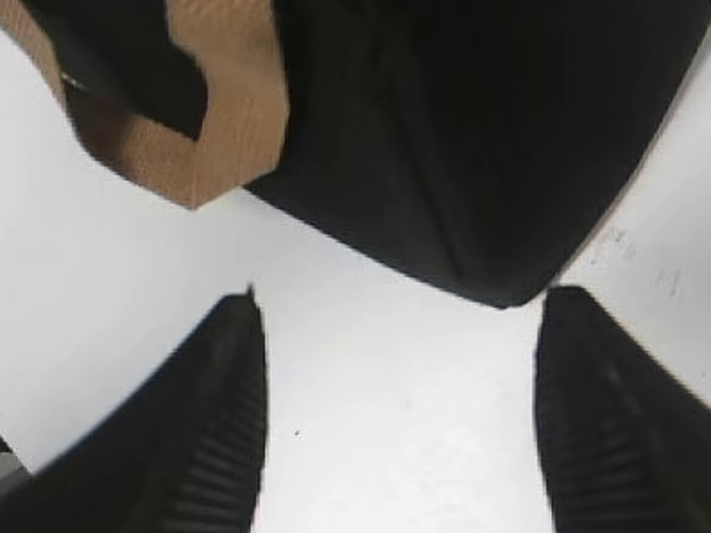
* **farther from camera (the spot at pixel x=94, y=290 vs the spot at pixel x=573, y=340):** the spot at pixel x=94, y=290
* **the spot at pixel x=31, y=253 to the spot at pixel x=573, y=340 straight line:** 36.0 cm
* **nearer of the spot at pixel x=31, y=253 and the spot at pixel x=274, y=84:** the spot at pixel x=274, y=84
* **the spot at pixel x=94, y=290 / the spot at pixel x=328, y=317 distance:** 11.5 cm
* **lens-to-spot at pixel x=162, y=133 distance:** 32.1 cm
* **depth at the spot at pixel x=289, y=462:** 35.9 cm
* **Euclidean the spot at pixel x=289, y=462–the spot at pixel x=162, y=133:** 13.8 cm
